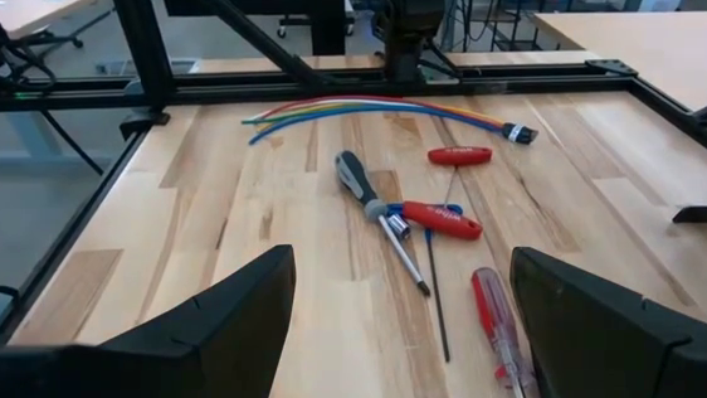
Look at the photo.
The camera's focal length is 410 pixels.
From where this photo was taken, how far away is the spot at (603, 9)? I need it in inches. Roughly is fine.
105 inches, roughly.
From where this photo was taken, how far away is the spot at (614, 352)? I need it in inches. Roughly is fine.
3 inches, roughly.
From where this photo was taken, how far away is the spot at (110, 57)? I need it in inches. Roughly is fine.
117 inches, roughly.
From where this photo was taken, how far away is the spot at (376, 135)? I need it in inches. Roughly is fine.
21 inches, roughly.
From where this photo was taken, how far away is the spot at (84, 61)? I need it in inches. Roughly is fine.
115 inches, roughly.
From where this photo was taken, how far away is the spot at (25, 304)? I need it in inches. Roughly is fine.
13 inches, roughly.
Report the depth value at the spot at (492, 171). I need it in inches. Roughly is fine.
About 18 inches from the camera.
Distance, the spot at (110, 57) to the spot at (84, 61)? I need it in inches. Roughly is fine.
approx 6 inches
